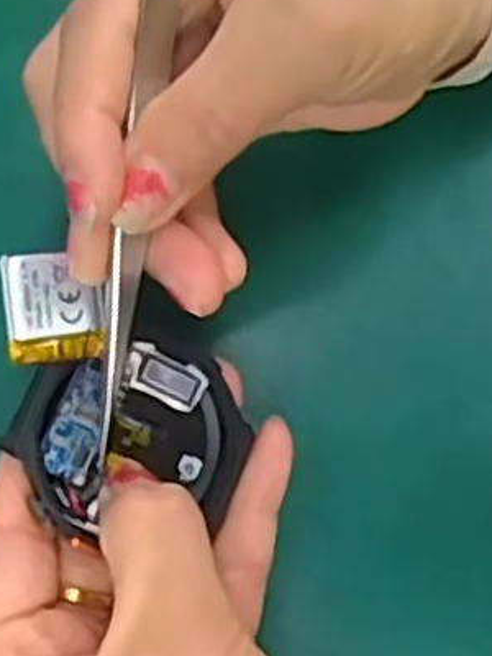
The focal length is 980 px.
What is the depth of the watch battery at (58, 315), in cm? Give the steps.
Opposite edges: (51, 252), (51, 363)
Real size: about 2.4 cm
Apparent size = 363 - 252 = 111 px
Depth = focal length * real size / apparent size = 980 * 2.4 / 111 = 21.2 cm
